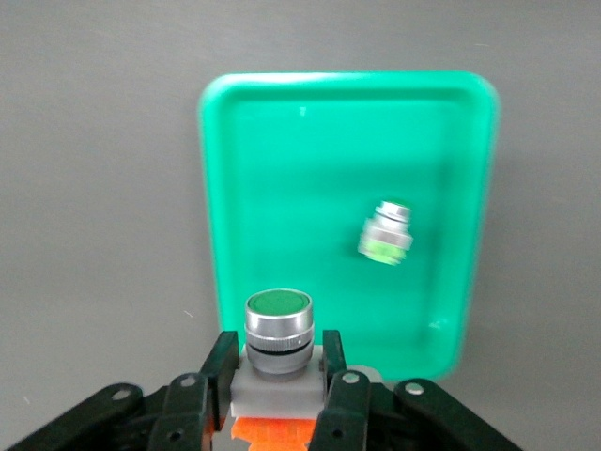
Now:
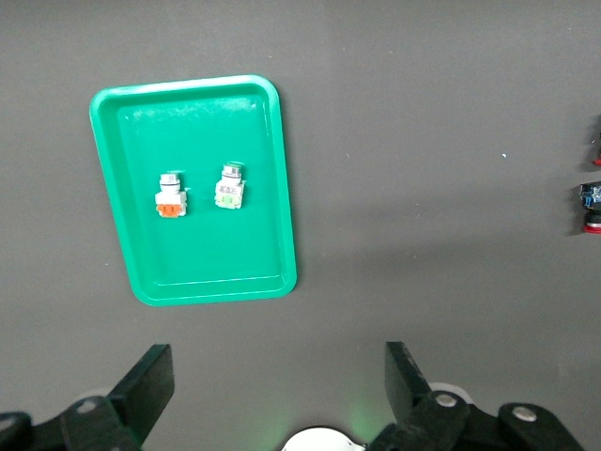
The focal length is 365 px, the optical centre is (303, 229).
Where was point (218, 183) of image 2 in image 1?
[375, 226]
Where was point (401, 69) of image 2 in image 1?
out of view
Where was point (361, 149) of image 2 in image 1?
[583, 195]
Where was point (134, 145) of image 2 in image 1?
[255, 157]
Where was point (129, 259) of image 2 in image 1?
[227, 315]
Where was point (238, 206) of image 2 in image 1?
[397, 262]
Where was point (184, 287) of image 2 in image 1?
hidden
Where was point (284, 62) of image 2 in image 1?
[506, 56]
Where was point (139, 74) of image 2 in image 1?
[281, 53]
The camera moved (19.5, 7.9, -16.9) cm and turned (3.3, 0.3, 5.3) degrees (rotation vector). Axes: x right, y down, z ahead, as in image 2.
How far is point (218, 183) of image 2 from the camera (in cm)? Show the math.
Same point in image 1: (375, 226)
Lens distortion: small
With the camera's turn undone = (375, 226) rotated by (-3.3, -0.3, -5.3) degrees = (373, 240)
Parallax in x = 373 - 218 = 155 px
Pixels from centre = 373 - 303 = 70 px
Depth = (focal length * move right - pixels from centre * move ahead) / parallax = (365 * 19.5 - 70 * (-16.9)) / 155 = (7117.5 - (-1183)) / 155 = 8300.5 / 155 = 53.6 cm
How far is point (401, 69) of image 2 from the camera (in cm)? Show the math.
Same point in image 1: out of view, so can't triangulate
Estimated depth ≈ 50.7 cm
